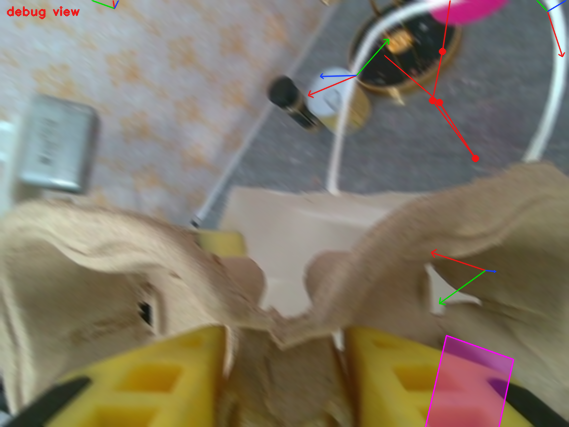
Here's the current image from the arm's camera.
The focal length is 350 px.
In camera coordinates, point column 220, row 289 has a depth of 7.1 cm.
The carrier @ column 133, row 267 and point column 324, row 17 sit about 65.7 cm from each other.
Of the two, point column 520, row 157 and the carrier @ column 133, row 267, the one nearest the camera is the carrier @ column 133, row 267.
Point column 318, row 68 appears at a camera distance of 59.5 cm.
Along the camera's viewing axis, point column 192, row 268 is 7.2 cm out.
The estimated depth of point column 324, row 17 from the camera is 62.2 cm.
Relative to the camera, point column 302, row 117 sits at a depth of 52.2 cm.
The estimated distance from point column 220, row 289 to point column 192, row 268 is 0.7 cm.
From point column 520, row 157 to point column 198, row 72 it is 49.2 cm.
